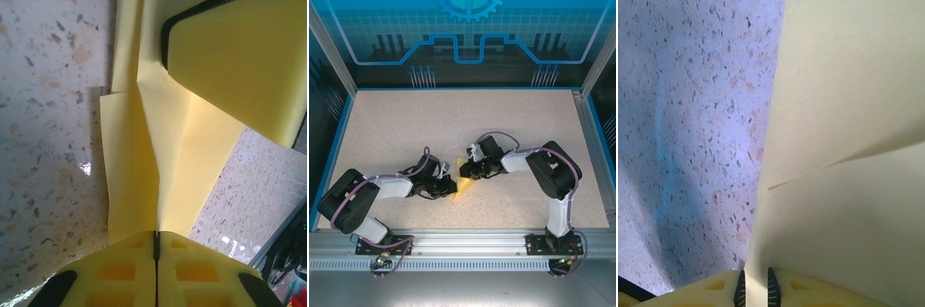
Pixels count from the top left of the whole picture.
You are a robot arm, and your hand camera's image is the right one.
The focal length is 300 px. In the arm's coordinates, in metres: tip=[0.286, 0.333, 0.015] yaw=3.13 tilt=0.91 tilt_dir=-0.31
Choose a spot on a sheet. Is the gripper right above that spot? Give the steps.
Sheet: at (875, 100)
Spot straight below the gripper: (771, 278)
Offset right in the image ≈ 0.030 m
Offset up in the image ≈ 0.054 m
Image right, in the arm's axes = (cos(yaw), sin(yaw)) = (cos(3.13), sin(3.13)) = (-1.000, 0.012)
Image up, in the arm's axes = (-sin(yaw), cos(yaw)) = (-0.012, -1.000)
Move = offset right × image right + offset up × image up = 0.030 × (-1.000, 0.012) + 0.054 × (-0.012, -1.000) = (-0.031, -0.054) m
New position = tip + move = (0.286, 0.333) + (-0.031, -0.054) = (0.255, 0.279) m
Length of the move = √((-0.031)² + (-0.054)²) = 0.062 m
Lined up (within 0.02 m)? 0.062 ≥ 0.02, so no
